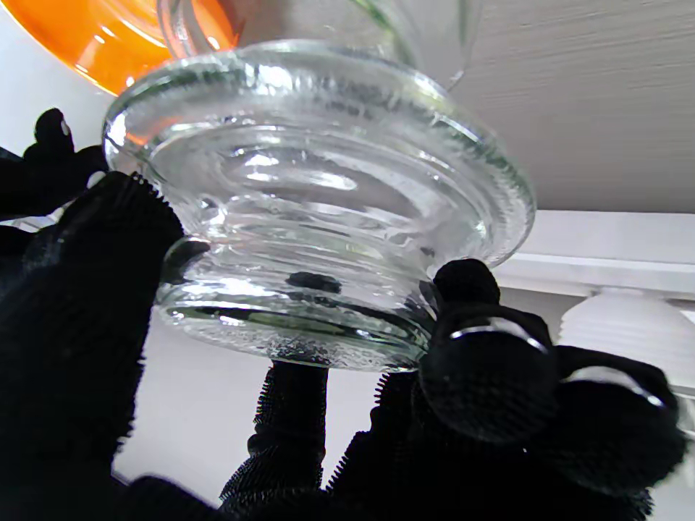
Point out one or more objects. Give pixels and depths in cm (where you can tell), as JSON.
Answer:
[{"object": "clear glass lid", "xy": [310, 195]}, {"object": "jar", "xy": [368, 22]}, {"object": "orange bowl", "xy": [100, 36], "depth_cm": 33.6}]

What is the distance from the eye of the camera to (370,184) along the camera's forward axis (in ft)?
0.315

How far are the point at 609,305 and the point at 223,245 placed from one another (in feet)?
1.250

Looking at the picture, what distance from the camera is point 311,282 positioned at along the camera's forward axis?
8.9 centimetres

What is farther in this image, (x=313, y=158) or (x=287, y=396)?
(x=287, y=396)

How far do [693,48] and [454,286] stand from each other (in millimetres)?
262

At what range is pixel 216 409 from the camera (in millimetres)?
459

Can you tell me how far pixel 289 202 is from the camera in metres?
0.097

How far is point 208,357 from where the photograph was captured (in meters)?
0.503

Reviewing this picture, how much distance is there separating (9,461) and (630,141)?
400 mm

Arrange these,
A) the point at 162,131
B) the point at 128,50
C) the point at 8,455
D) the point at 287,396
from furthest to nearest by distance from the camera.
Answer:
the point at 128,50 → the point at 287,396 → the point at 162,131 → the point at 8,455

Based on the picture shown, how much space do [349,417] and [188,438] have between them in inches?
7.80

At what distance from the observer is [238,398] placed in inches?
17.91

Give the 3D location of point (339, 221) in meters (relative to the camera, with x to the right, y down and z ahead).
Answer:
(-0.002, -0.010, 0.097)

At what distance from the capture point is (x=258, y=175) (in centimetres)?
9.6

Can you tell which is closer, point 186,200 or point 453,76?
point 186,200

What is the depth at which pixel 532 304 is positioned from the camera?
1.271 feet

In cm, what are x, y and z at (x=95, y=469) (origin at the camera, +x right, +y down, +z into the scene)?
(-3.5, 2.9, 5.4)
